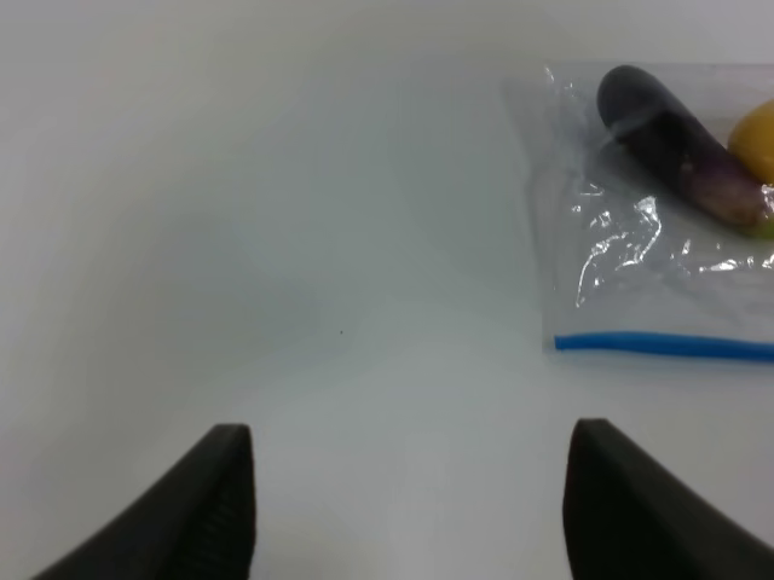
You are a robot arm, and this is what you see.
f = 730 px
Q1. Advance the TCP 5.7 inches along its approach direction: would it remain short of the purple eggplant at <694, 166>? Answer yes or no.
A1. Yes

Q2. whats the distance gripper tips -> the blue strip at <675, 344>
Answer in inches.
A2. Approx. 12.1 inches

Q3. Distance the end effector must still advance to draw level with the bag at <643, 274>, in inches?
A3. Approx. 11.5 inches

Q4. Determine the left-right offset of the purple eggplant at <694, 166> from the fingertips. Answer in inches.
A4. Right 7.0 inches

